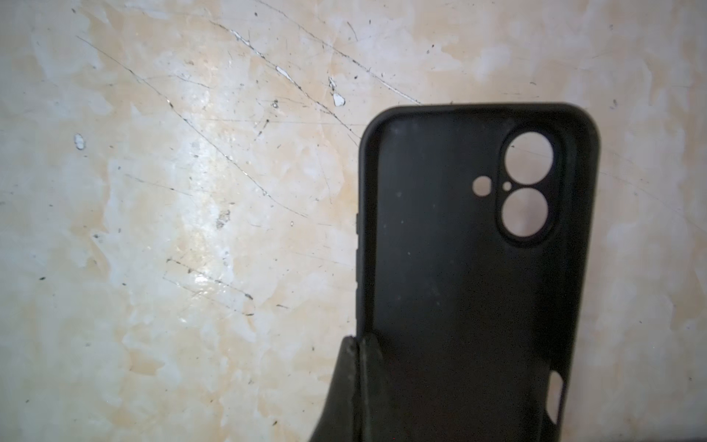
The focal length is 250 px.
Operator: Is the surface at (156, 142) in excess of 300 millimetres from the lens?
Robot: no
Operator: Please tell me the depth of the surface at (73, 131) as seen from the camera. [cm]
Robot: Estimated at 13.3 centimetres.
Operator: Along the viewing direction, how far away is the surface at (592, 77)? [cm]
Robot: I'd say 15.1 centimetres.
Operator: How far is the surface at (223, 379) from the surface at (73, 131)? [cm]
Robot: Close to 15.8 centimetres.
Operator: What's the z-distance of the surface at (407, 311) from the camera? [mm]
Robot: The depth is 101 millimetres.
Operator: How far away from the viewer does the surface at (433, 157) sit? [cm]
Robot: It's 9.5 centimetres away.
